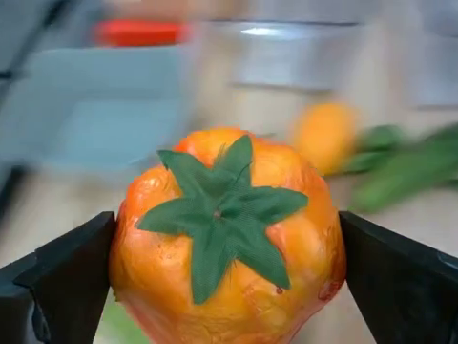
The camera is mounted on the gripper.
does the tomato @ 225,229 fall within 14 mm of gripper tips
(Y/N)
N
